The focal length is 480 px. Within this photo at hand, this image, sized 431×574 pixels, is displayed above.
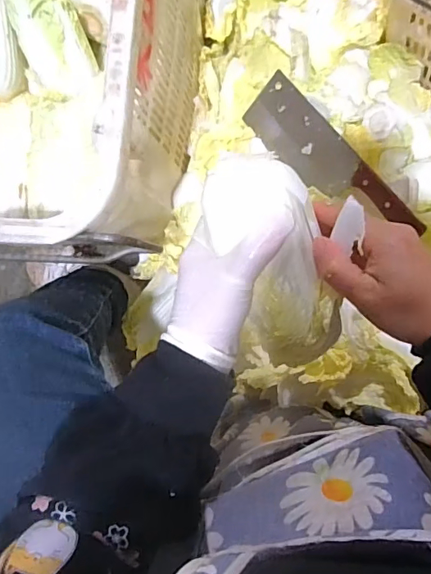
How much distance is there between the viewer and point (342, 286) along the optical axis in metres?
0.29

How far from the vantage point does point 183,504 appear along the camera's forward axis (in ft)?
0.93

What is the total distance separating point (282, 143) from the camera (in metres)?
0.67

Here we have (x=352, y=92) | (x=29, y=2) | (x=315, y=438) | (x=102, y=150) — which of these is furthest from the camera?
(x=352, y=92)

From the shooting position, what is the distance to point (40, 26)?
594mm

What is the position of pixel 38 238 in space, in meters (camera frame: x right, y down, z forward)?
(-0.160, -0.043, 0.451)

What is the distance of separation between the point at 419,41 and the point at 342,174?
17.2 centimetres

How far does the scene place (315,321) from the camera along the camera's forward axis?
317 mm

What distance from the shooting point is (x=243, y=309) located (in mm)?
303

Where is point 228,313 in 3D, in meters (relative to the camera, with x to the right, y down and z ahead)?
(0.009, 0.017, 0.299)

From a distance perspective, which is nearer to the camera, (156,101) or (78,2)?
(156,101)

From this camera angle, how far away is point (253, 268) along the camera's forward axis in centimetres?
29.0

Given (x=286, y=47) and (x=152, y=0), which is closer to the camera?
(x=152, y=0)

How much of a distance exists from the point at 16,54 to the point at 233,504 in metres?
0.59

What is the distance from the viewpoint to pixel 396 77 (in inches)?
25.22

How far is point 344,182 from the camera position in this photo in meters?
0.63

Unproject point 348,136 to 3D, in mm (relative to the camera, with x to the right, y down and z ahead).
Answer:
(181, -202, 645)

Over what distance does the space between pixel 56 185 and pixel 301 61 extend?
36.4cm

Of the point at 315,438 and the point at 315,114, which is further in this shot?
the point at 315,114

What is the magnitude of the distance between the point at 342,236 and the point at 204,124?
0.48 meters

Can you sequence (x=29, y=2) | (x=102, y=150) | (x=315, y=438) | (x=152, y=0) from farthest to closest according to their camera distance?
(x=29, y=2) > (x=152, y=0) > (x=102, y=150) > (x=315, y=438)

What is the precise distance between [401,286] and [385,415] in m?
0.25

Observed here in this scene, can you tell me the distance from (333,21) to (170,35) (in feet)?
0.79
